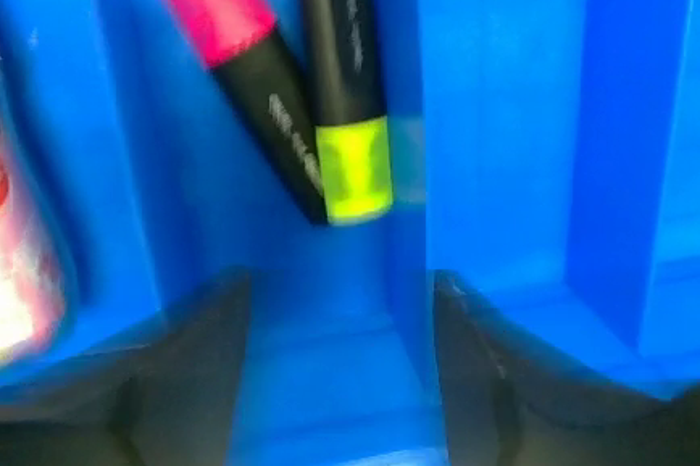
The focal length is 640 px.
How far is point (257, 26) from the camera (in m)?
0.20
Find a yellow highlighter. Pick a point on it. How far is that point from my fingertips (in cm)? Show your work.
Where the fingertips would meet: pixel (339, 282), depth ≈ 14.9 cm
Yellow highlighter: pixel (347, 92), depth ≈ 20.8 cm
Forward = object depth - fingertip depth = 20.8 - 14.9 = 5.9 cm
Right of the fingertips ≈ 0.1 cm
Down from the fingertips ≈ -5.6 cm
Straight-line distance = sqrt(forward^2 + right^2 + down^2) = sqrt(5.9^2 + 0.1^2 + (-5.6)^2) = 8.1 cm
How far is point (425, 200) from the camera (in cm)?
19.5
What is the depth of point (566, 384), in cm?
8.0
